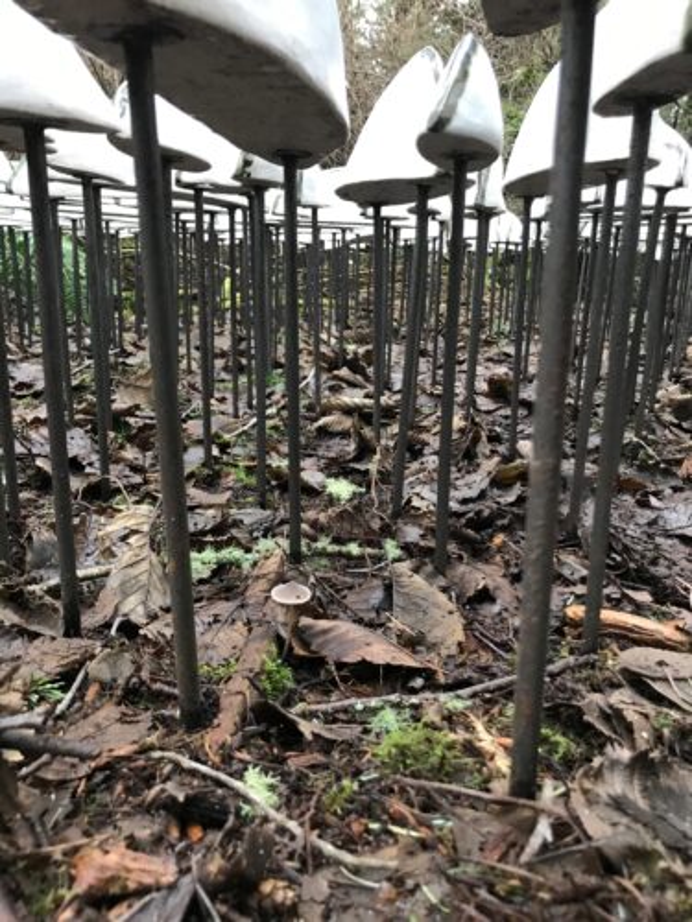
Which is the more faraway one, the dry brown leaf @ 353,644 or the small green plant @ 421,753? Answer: the dry brown leaf
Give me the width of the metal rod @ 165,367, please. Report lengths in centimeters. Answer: 1.2 centimeters
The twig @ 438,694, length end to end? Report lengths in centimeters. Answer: 19.7 centimeters
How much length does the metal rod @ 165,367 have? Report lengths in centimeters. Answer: 37.5 centimeters
